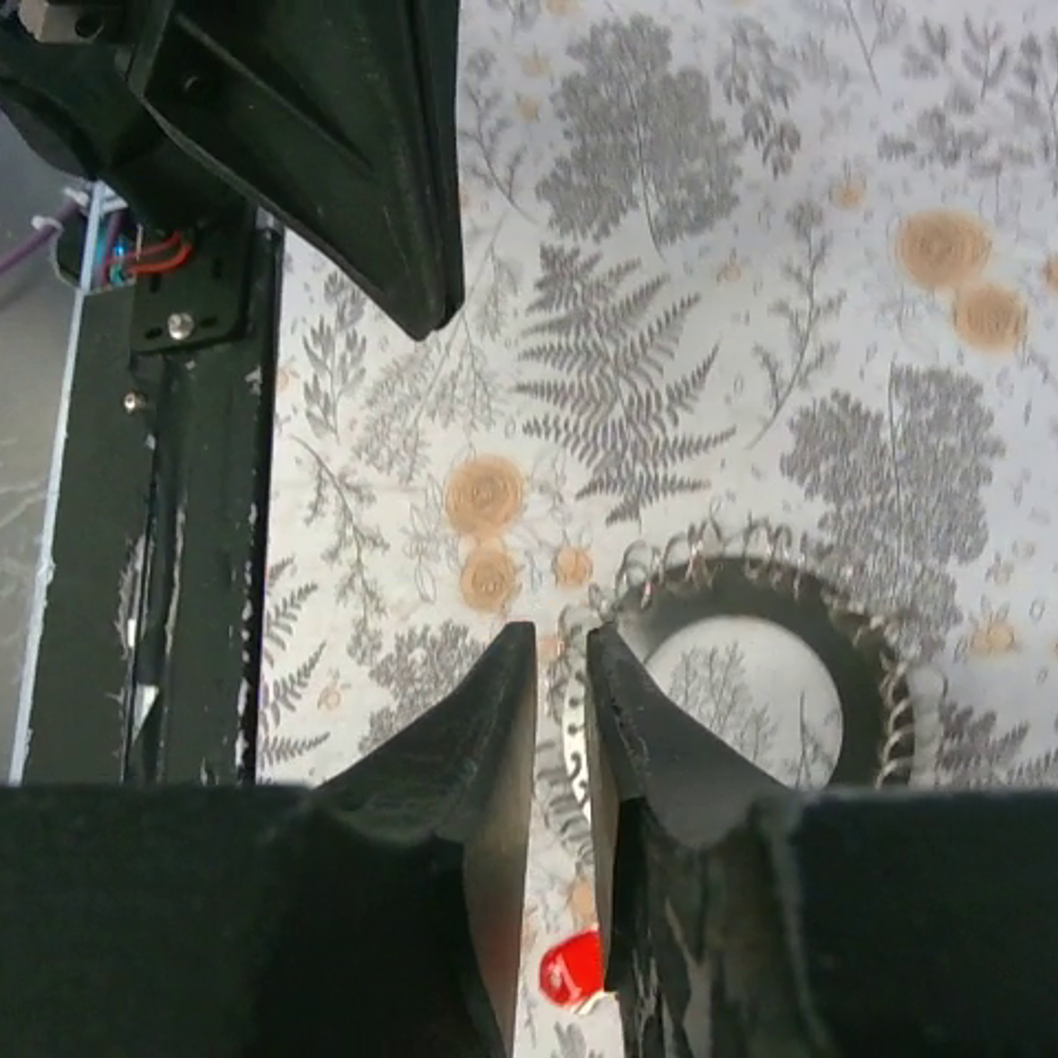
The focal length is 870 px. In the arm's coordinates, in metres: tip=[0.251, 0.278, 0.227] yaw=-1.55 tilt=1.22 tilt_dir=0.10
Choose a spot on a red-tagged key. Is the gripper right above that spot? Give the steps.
Red-tagged key: pixel (571, 968)
Where the gripper would land: (687, 757)
Offset right in the image ≈ -0.049 m
Offset up in the image ≈ -0.079 m
Image right, in the arm's axes = (cos(yaw), sin(yaw)) = (cos(-1.55), sin(-1.55)) = (0.021, -1.000)
Image up, in the arm's axes = (-sin(yaw), cos(yaw)) = (1.000, 0.021)
Move = offset right × image right + offset up × image up = -0.049 × (0.021, -1.000) + (-0.079) × (1.000, 0.021) = (-0.080, 0.047) m
Goal = tip + move = (0.251, 0.278) + (-0.080, 0.047) = (0.171, 0.325) m
Distance to move = √((-0.080)² + 0.047²) = 0.093 m
Lined up (within 0.02 m)? 0.093 ≥ 0.02, so no
